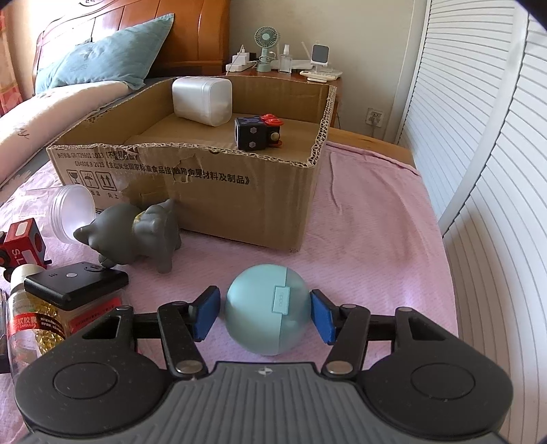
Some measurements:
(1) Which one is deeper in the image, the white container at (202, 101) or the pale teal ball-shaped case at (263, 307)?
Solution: Farther: the white container
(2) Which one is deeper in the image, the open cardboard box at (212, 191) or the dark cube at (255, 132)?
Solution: Farther: the dark cube
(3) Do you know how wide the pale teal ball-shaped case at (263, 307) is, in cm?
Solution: About 4.3 cm across.
